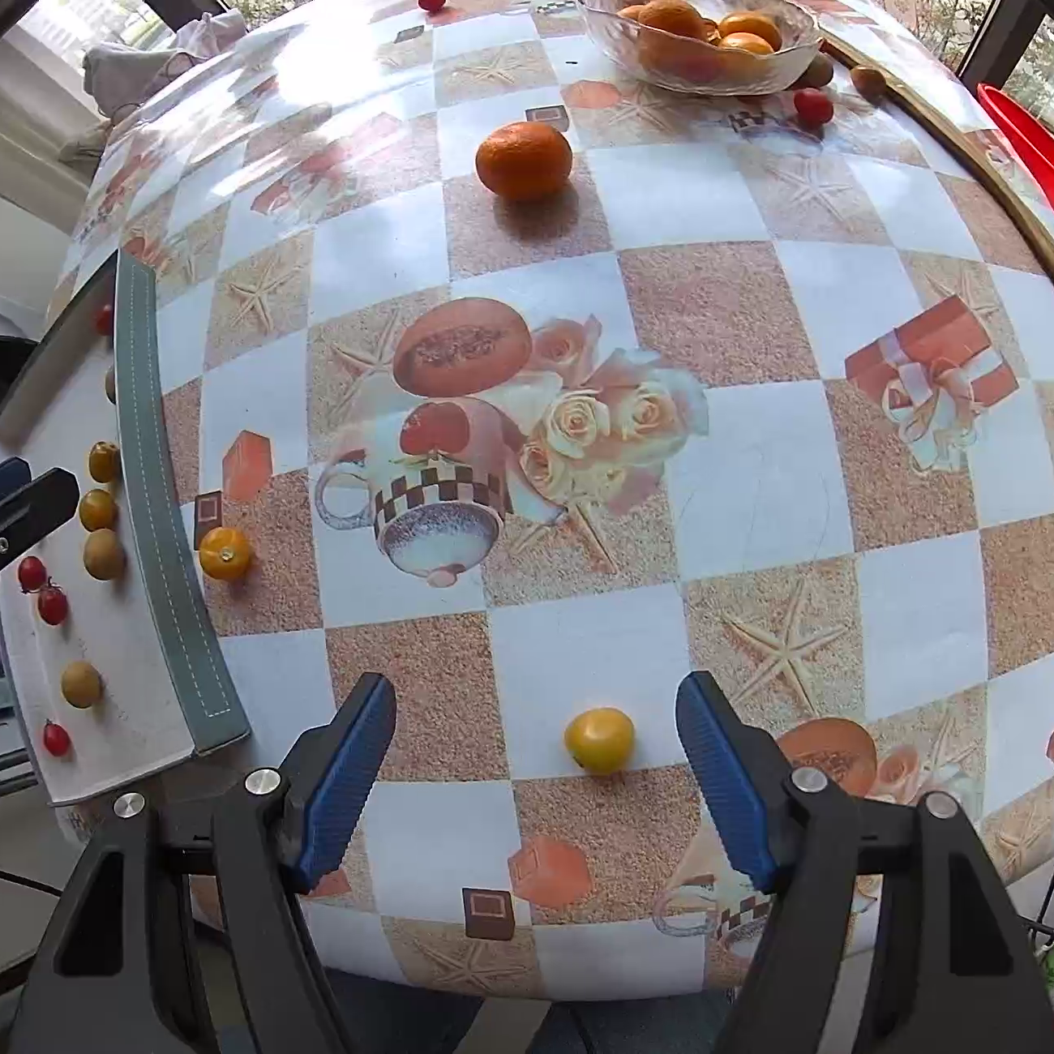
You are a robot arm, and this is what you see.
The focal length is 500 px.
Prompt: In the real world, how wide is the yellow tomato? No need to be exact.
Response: 23 mm

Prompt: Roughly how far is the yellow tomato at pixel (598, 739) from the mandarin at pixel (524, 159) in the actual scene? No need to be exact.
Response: 206 mm

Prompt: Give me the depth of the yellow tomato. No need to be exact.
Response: 147 mm

